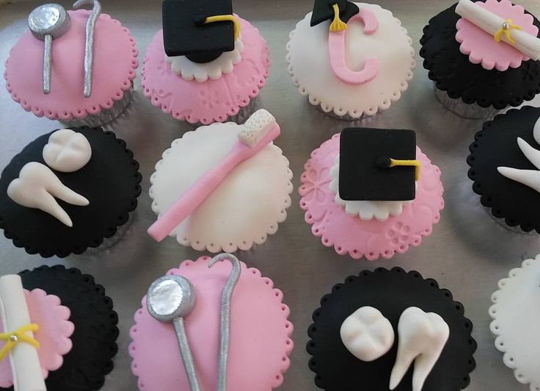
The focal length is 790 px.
Give the depth of the pink fondant cupcake seen at (371, 192) relative to the camera. (Unit: centimeters) Just the number.
36.2
Camera-to-pink frosting disc seen at (359, 228) range in centimeters? Just the number.
37.7
For this image, determine the depth of the black graduation cap topper seen at (378, 164). (Unit: centimeters) Just the number.
36.3
How far apart, point to point, are the black graduation cap topper seen at (378, 164) and the cupcake seen at (211, 330) in centimeters? Just the number.
10.6
